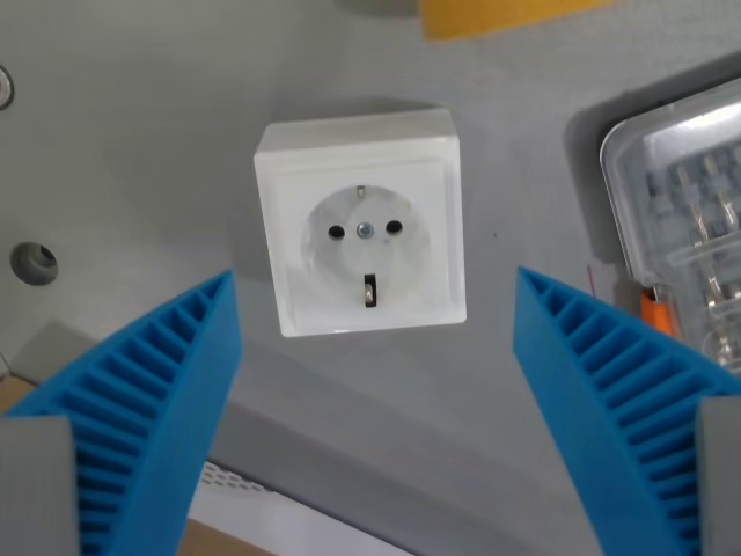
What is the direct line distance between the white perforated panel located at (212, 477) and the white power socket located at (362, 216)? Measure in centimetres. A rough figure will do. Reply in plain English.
The distance from the white perforated panel located at (212, 477) to the white power socket located at (362, 216) is 14 centimetres.
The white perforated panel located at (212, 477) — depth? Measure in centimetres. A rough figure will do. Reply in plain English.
The camera's distance to the white perforated panel located at (212, 477) comes out to 29 centimetres.
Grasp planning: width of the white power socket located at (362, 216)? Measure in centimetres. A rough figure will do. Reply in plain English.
The width across the white power socket located at (362, 216) works out to 6 centimetres.
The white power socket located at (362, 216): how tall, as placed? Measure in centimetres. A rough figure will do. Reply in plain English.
As it sits, the white power socket located at (362, 216) is 5 centimetres tall.
